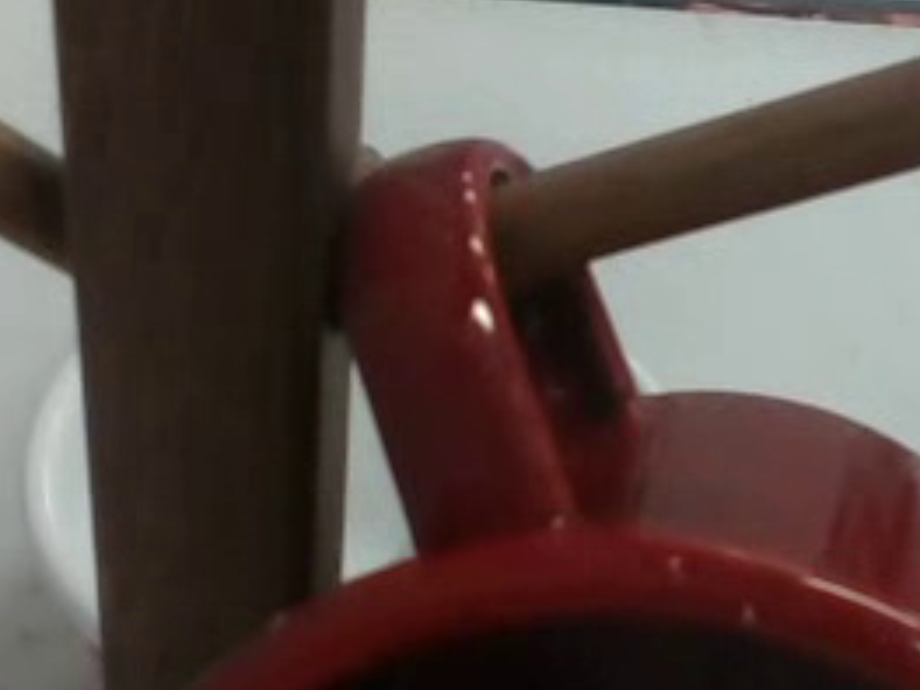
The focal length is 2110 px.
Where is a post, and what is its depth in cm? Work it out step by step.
Pixel: (201, 229)
Endpoints: (71, 250), (334, 250)
Apparent size = 334 - 71 = 263 px
True size ≈ 2.3 cm
Depth = focal length · true size / apparent size = 2110 · 2.3 / 263 = 18.5 cm
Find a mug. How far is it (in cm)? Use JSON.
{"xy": [865, 646], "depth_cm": 16.5}
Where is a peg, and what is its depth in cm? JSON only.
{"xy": [764, 162], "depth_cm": 18.3}
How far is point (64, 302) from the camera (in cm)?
58.6
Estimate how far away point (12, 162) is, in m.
0.195
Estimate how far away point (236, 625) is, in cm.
21.1
